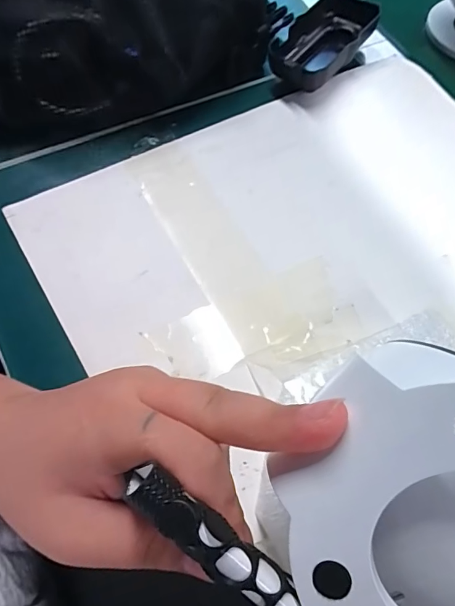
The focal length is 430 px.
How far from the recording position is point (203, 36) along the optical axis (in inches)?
13.47

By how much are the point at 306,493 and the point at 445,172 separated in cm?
30.7

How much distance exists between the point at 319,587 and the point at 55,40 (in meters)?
0.344

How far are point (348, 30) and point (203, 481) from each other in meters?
0.416

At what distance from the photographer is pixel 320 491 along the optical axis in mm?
116

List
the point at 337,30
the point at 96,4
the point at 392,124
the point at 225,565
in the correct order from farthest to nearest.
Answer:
1. the point at 337,30
2. the point at 392,124
3. the point at 96,4
4. the point at 225,565

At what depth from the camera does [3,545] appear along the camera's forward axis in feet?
0.677

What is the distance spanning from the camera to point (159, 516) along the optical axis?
112mm

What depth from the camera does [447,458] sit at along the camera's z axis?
103 mm

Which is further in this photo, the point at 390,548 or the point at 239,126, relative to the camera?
the point at 239,126

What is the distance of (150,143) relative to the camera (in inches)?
13.45

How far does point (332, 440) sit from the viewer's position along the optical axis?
0.373 ft

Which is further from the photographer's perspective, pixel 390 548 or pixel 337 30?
pixel 337 30

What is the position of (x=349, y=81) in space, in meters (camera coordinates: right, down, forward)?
(0.101, -0.176, 0.374)

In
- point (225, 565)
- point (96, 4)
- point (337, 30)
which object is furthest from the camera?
point (337, 30)

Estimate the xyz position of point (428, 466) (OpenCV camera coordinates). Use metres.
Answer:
(0.052, 0.042, 0.105)

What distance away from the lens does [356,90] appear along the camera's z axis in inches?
14.44

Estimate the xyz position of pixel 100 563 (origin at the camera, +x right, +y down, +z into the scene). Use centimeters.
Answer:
(-4.3, 8.9, 13.7)

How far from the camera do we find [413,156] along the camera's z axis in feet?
1.156

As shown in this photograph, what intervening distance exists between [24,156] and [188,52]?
142 mm

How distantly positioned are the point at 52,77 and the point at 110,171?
6.7 centimetres

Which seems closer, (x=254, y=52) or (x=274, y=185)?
(x=274, y=185)

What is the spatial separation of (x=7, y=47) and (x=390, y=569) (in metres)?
0.372
